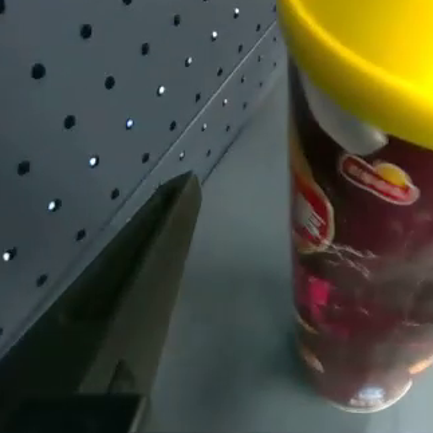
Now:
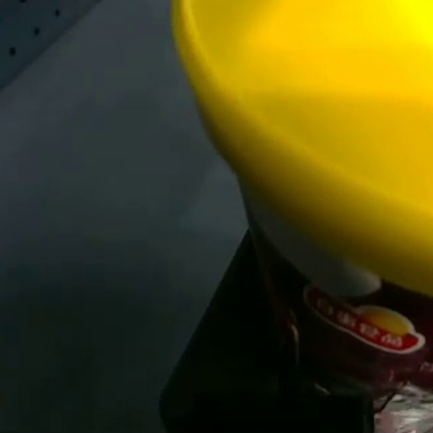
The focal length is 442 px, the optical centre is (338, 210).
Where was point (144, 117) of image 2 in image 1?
hidden
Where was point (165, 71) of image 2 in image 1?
hidden
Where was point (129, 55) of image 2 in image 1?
hidden
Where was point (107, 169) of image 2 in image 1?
hidden
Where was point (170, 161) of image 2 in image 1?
hidden
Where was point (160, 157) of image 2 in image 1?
hidden
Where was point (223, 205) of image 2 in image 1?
out of view
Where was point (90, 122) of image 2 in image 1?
hidden
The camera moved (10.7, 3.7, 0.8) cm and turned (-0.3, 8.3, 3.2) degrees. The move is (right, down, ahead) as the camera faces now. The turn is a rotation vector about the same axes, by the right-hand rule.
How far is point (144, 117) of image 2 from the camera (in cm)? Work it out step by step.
Same point in image 1: hidden, so can't triangulate
Depth: about 30.7 cm
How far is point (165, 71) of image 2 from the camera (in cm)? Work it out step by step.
Same point in image 1: hidden, so can't triangulate
Depth: about 33.7 cm
